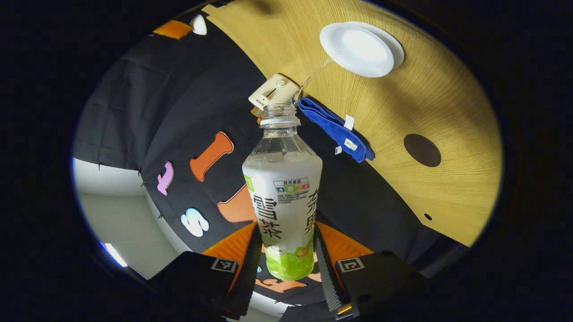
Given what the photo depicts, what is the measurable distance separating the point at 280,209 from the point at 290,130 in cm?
6.3

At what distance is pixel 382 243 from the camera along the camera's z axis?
1.420 feet

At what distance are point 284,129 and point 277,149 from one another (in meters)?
0.018

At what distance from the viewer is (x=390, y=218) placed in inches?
17.37

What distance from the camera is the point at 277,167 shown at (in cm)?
8.5

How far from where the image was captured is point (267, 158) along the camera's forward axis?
9.1cm

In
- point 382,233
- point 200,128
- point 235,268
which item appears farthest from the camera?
point 200,128

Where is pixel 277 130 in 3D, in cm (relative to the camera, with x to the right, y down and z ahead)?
(-0.6, -2.7, 10.0)

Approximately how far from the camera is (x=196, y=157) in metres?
0.642

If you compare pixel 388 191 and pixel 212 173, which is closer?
pixel 388 191

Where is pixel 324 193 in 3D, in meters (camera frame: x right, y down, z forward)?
(0.146, 0.127, 0.517)

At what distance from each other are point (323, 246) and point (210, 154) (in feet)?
2.255

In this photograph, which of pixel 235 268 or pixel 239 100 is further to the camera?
pixel 239 100

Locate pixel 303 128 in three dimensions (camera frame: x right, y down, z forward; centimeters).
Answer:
(7.4, -16.4, 56.7)

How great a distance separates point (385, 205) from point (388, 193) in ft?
0.189

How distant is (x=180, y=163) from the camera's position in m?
0.654

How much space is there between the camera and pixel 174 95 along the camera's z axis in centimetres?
53.3

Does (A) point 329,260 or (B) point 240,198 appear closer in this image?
(A) point 329,260

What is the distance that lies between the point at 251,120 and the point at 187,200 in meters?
0.668

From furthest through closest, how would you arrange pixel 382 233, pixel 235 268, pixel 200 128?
1. pixel 200 128
2. pixel 382 233
3. pixel 235 268

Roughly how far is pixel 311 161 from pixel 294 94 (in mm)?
413

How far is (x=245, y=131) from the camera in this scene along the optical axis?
24.07 inches

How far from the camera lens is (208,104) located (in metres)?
0.569
